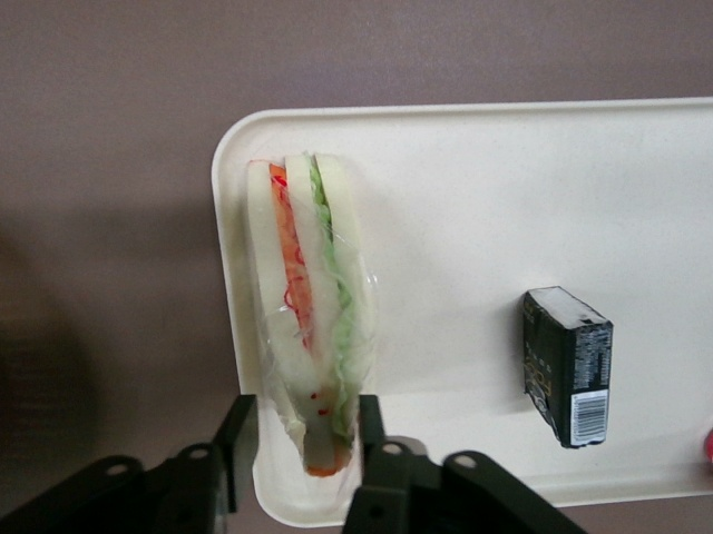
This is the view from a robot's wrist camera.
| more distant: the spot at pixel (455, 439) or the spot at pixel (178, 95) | the spot at pixel (455, 439) |
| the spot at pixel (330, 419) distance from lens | 15.9 centimetres |
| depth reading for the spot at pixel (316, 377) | 16.0 centimetres |
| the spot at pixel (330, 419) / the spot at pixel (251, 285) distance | 10.9 centimetres |
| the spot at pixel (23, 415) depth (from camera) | 26.5 centimetres |
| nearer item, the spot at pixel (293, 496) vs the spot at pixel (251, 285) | the spot at pixel (251, 285) |
